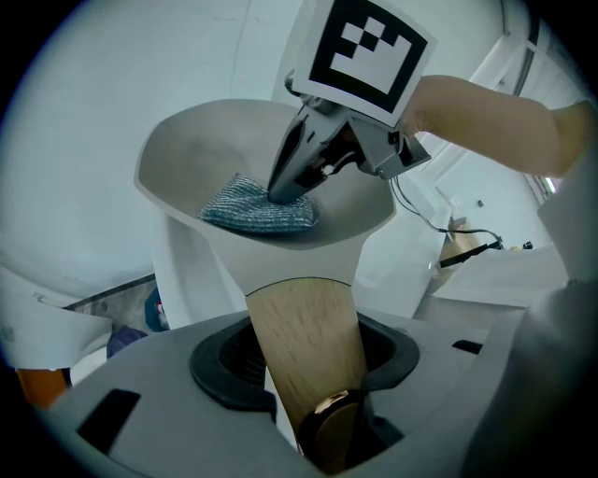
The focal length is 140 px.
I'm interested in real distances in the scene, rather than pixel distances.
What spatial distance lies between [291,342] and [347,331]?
32 millimetres

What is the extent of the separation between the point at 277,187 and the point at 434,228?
57.2cm

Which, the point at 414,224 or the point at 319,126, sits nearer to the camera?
the point at 319,126

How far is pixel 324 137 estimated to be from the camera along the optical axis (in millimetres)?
83

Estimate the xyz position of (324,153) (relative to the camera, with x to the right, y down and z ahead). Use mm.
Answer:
(19, -71, 107)

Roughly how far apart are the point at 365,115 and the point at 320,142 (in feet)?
0.113

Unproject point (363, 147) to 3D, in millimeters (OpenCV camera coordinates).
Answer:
(43, -64, 83)

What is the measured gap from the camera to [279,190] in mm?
146

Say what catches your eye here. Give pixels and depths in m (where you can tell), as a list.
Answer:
- light brown wooden handle [303, 314]: 0.070 m
- round cream pan [214, 148]

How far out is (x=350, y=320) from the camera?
7.4 cm

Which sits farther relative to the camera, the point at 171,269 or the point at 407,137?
the point at 171,269

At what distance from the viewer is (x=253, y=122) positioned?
21.2cm

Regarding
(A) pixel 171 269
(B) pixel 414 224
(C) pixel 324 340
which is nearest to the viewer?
(C) pixel 324 340

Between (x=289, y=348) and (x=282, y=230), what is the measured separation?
0.345 ft

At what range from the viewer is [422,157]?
0.361ft

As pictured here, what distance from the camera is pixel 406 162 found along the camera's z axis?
12.0 centimetres

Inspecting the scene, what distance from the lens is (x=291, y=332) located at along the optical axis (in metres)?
0.068

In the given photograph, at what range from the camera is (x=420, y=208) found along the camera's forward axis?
0.438 meters
